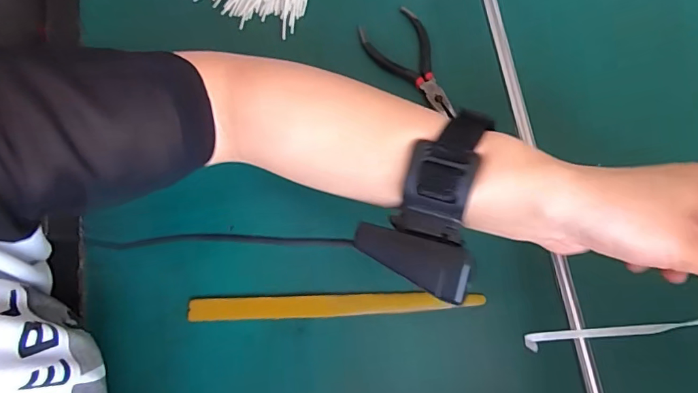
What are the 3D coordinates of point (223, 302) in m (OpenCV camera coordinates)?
(-0.099, 0.083, 0.348)

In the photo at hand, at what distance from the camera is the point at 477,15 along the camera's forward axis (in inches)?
18.05

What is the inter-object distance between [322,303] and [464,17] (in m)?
0.327

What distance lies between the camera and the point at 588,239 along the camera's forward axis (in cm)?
22.3

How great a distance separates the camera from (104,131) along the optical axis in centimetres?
22.1

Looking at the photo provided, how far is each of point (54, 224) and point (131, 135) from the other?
0.175m

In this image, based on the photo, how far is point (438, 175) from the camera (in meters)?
0.231

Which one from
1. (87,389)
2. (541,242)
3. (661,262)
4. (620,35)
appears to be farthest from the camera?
(620,35)

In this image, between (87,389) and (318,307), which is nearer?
(87,389)

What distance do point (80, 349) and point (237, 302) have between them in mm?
109

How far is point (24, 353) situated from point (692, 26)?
0.647m

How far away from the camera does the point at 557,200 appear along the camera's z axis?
21.5 cm

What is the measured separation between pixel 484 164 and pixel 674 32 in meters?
0.415

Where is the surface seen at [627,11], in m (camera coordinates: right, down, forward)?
(0.313, -0.208, 0.497)

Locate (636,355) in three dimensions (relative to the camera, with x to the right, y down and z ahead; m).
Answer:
(0.222, 0.122, 0.341)

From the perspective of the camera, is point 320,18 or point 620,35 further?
point 620,35

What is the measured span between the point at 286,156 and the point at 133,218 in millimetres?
167

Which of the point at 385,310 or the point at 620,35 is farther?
the point at 620,35

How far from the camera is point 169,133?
0.816ft

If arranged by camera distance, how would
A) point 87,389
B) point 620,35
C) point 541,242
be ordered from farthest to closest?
1. point 620,35
2. point 87,389
3. point 541,242

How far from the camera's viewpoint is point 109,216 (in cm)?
35.0

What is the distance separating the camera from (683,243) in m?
0.208

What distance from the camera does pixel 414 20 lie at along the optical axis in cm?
41.1
